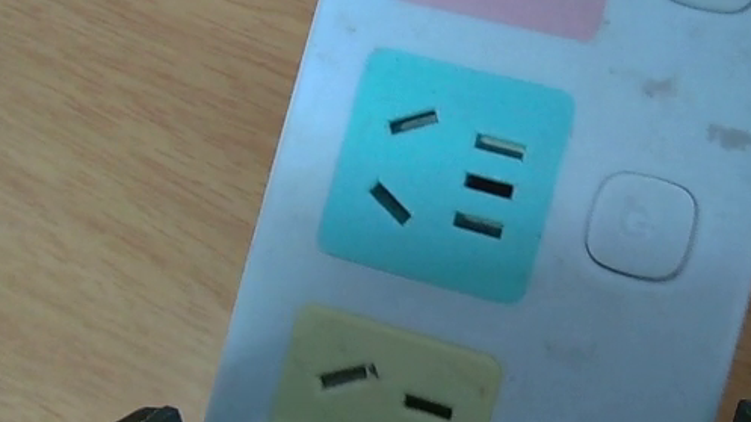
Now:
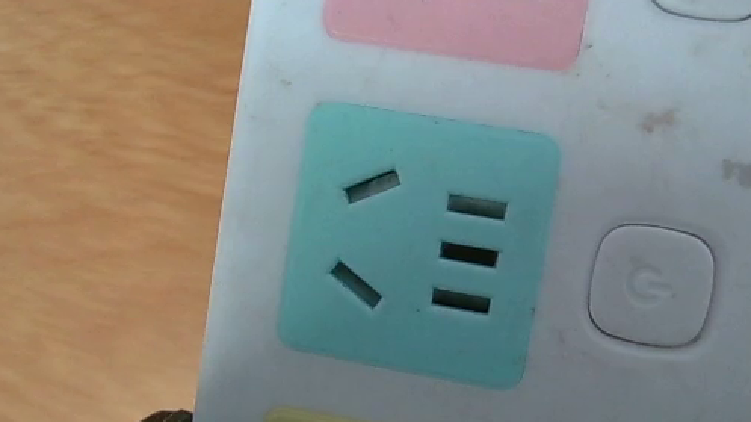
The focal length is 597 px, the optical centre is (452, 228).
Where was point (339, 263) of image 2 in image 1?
moved
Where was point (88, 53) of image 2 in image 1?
out of view
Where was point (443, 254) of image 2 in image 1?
moved
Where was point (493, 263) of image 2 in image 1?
moved
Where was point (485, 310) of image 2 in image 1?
moved
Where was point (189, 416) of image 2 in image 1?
on the gripper
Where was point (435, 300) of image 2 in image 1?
moved
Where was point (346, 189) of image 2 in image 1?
moved
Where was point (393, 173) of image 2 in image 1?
moved
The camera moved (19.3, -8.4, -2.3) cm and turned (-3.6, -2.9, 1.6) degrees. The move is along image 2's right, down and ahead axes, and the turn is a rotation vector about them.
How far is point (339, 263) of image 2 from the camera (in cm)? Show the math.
Same point in image 1: it moved, so can't triangulate
Depth by eye ~ 7.9 cm
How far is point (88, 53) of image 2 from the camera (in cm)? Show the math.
Same point in image 1: out of view, so can't triangulate
Depth by eye ~ 12.2 cm
